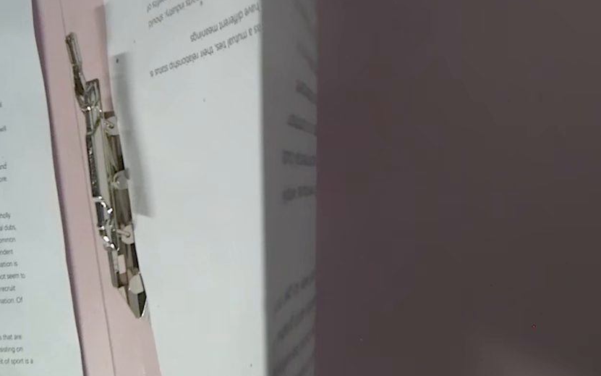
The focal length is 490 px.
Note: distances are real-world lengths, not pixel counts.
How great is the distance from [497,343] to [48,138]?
9.16 inches

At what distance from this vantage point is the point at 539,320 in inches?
5.00

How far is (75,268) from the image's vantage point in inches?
10.25

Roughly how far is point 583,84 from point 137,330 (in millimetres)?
212

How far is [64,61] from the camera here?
24.3cm

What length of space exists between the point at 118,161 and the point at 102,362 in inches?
4.00

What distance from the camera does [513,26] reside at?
0.116 m

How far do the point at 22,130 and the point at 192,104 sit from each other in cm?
13.6

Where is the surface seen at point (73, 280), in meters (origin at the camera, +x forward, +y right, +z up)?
(0.263, -0.123, -0.046)

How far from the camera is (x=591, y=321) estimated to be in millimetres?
120

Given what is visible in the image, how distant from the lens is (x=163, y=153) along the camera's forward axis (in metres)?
0.204

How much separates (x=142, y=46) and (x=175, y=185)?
0.059m

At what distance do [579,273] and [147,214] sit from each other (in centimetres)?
16.9

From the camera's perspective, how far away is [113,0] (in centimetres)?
21.4

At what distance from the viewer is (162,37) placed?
0.193 metres

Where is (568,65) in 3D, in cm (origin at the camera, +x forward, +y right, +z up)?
(11.1, 6.0, 2.6)

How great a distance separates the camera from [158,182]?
21.1cm

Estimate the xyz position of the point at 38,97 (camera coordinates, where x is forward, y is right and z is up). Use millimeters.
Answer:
(255, -143, 47)
